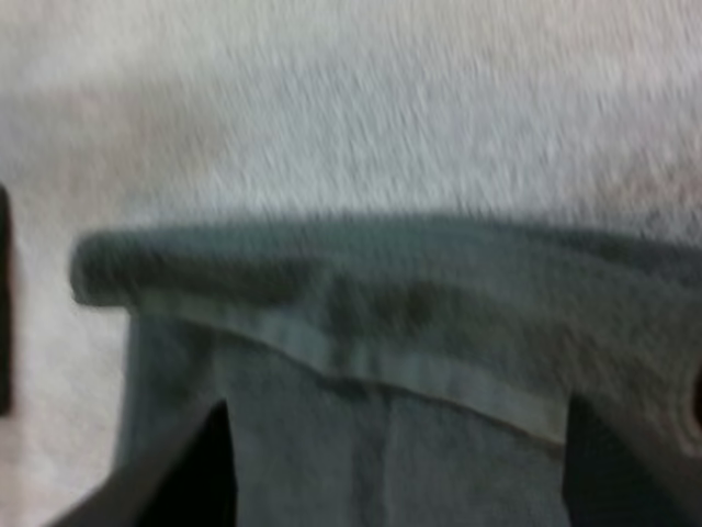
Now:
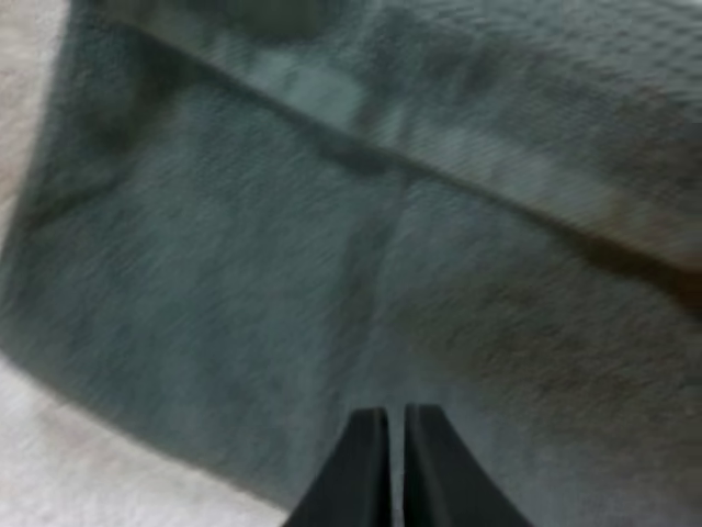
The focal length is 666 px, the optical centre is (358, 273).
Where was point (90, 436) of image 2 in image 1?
out of view
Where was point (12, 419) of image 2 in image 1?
out of view
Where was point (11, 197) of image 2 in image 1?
[113, 448]
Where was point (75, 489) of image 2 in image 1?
out of view
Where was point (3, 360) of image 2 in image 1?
out of view
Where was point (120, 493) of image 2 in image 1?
out of view
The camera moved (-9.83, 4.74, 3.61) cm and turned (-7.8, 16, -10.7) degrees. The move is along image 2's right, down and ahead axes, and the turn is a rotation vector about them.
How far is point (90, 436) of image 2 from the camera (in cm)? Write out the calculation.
Match in image 1: out of view, so can't triangulate
Depth ≈ 29.9 cm
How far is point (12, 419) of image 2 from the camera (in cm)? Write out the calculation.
Match in image 1: out of view, so can't triangulate
Depth ≈ 31.0 cm
